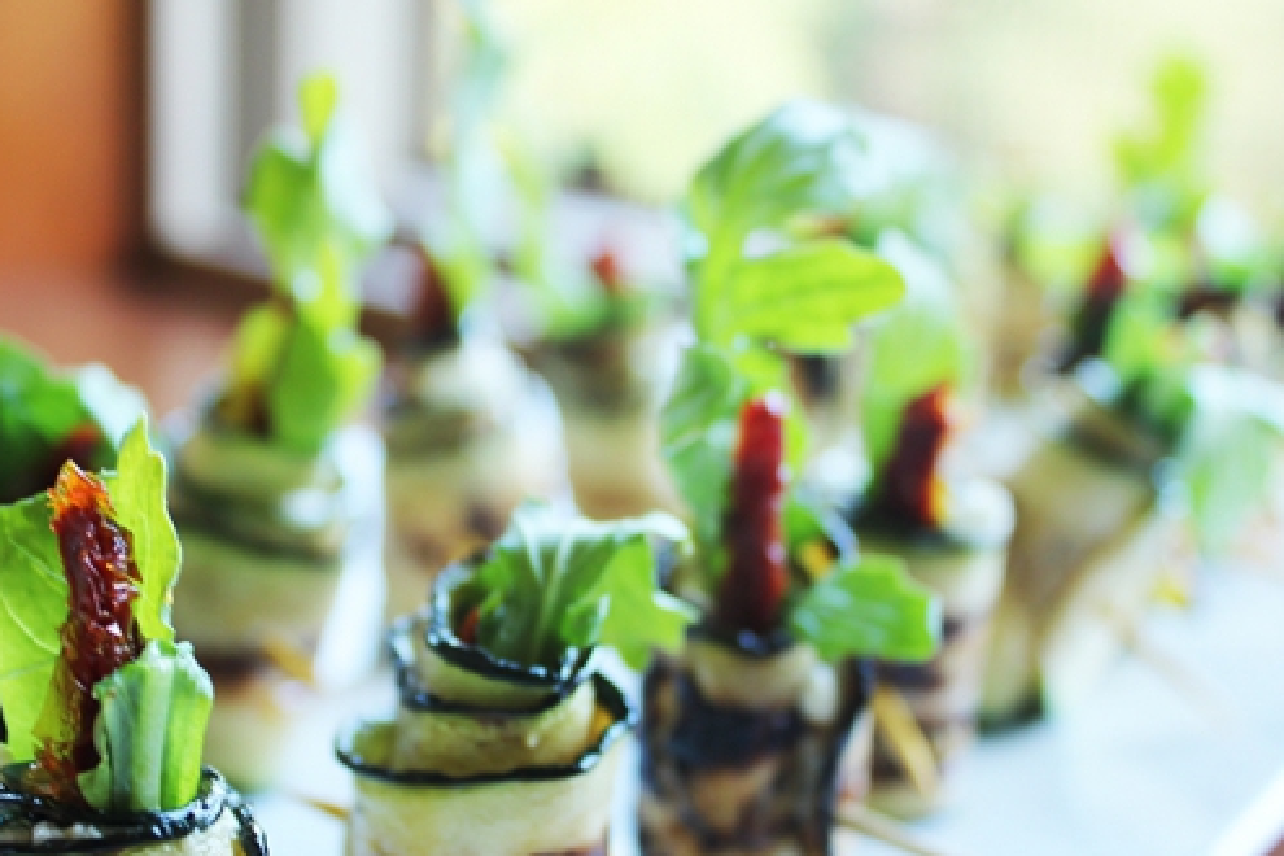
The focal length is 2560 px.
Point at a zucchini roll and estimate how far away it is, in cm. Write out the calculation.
Location: (291, 460)
Endpoints: (260, 782), (322, 76)
Size in pixels = √((322 − 260)² + (782 − 76)²) = 709 px
Real size ≈ 9.1 cm
Depth = focal length × real size ÷ size in pixels = 2560 × 9.1 ÷ 709 = 32.9 cm
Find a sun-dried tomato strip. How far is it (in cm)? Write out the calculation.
Location: (89, 616)
Endpoints: (76, 789), (97, 481)
Size in pixels = √((97 − 76)² + (789 − 481)²) = 309 px
Real size ≈ 2.7 cm
Depth = focal length × real size ÷ size in pixels = 2560 × 2.7 ÷ 309 = 22.4 cm
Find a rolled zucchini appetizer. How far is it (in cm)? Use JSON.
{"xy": [766, 564], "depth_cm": 28.4}
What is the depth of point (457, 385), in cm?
36.7
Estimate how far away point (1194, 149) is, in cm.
41.2
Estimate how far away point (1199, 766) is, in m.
0.340
